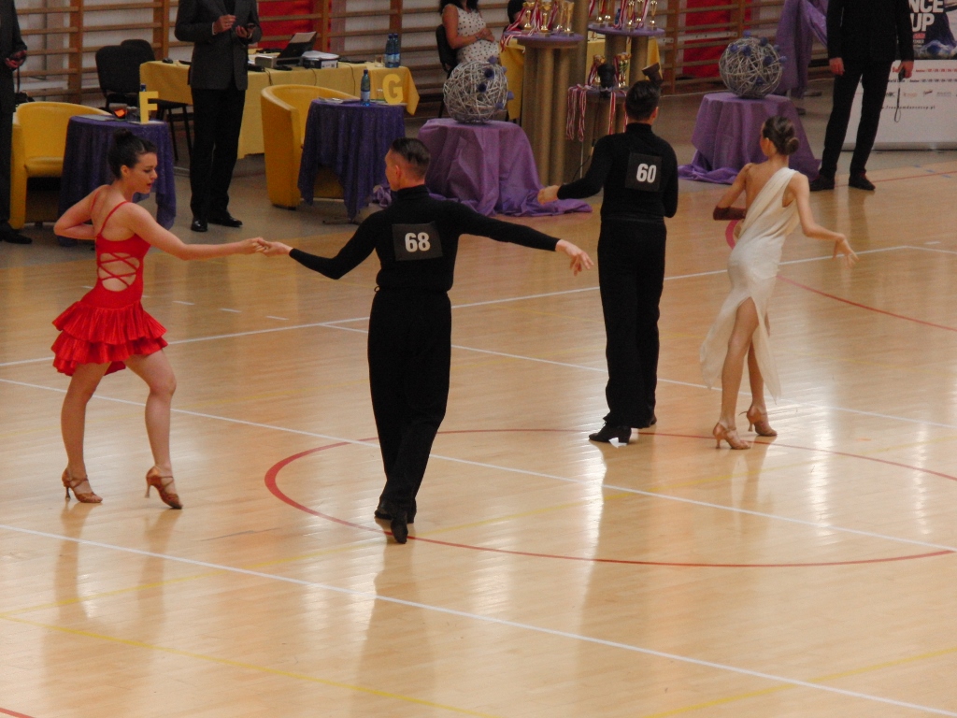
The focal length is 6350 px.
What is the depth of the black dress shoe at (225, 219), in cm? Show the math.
Edge pixels: (209, 217), (242, 224)
Actual span parallel to the image plane ≈ 21.2 cm
Span in the image = √((242 − 209)² + (224 − 217)²) = 34 px
Distance = focal length × actual span / span in the image = 6350 × 21.2 / 34 = 3959.4 cm
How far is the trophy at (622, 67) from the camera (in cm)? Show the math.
Edge pixels: (622, 52), (621, 88)
Actual span parallel to the image plane ≈ 24.6 cm
Span in the image = √((622 − 621)² + (88 − 52)²) = 36 px
Distance = focal length × actual span / span in the image = 6350 × 24.6 / 36 = 4339.2 cm
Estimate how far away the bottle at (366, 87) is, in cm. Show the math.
Edge pixels: (365, 68), (365, 105)
Actual span parallel to the image plane ≈ 23.1 cm
Span in the image = 105 − 68 = 37 px
Distance = focal length × actual span / span in the image = 6350 × 23.1 / 37 = 3964.5 cm
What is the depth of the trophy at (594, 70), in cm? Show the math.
Edge pixels: (599, 54), (592, 86)
Actual span parallel to the image plane ≈ 21.8 cm
Span in the image = √((599 − 592)² + (86 − 54)²) = 33 px
Distance = focal length × actual span / span in the image = 6350 × 21.8 / 33 = 4194.8 cm
